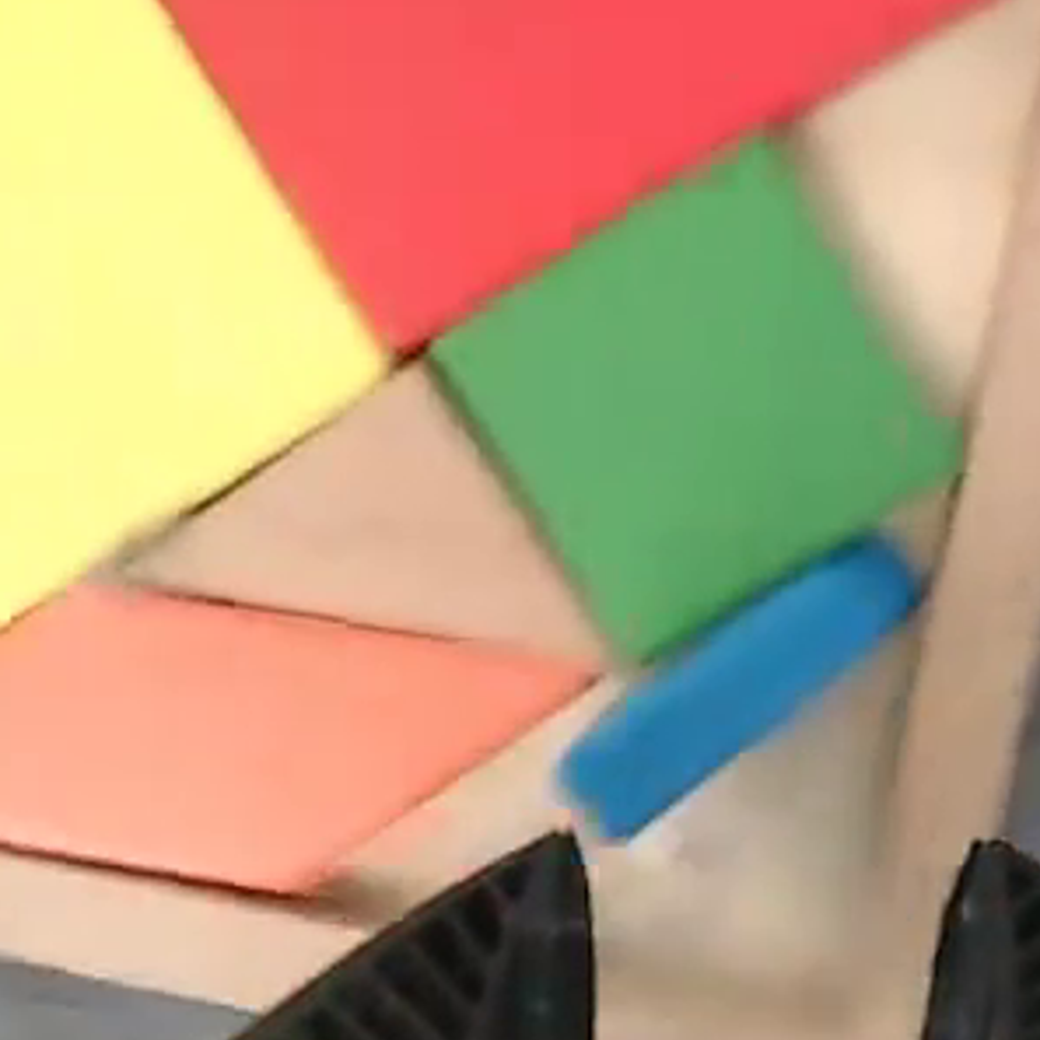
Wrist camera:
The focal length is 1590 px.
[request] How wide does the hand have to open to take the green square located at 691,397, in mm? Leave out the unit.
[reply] 40
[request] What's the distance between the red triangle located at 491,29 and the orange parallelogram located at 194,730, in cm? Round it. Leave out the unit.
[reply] 8
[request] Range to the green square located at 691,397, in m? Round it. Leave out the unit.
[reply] 0.16
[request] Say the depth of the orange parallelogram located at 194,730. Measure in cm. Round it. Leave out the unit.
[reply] 16
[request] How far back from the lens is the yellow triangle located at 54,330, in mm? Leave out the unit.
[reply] 158
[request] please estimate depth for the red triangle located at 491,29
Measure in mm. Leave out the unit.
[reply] 155
